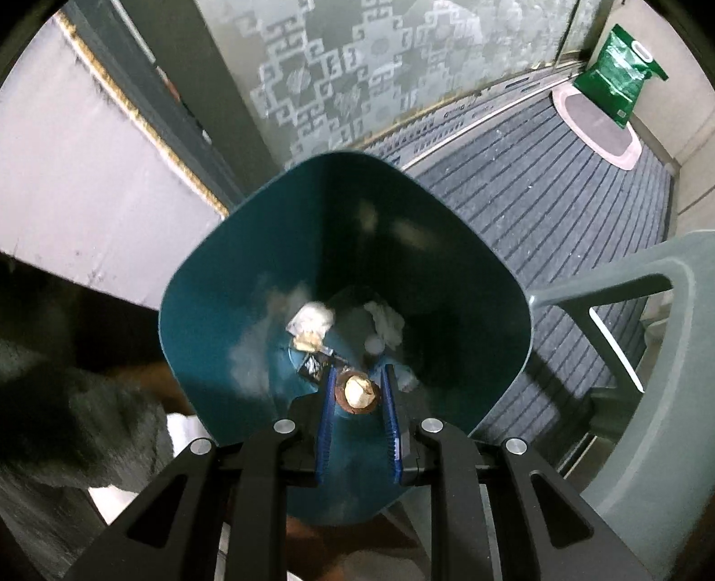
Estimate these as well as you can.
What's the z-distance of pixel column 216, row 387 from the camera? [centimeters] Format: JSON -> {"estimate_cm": 20.0}
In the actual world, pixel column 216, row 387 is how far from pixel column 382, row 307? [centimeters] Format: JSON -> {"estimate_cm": 28.4}
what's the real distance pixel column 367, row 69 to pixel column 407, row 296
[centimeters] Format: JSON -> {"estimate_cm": 29.9}
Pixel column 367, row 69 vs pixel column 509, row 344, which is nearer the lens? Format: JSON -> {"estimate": "pixel column 509, row 344"}
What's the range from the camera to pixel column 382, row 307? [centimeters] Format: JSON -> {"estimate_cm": 43.1}
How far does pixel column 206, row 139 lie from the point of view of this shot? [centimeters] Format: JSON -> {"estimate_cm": 19.4}
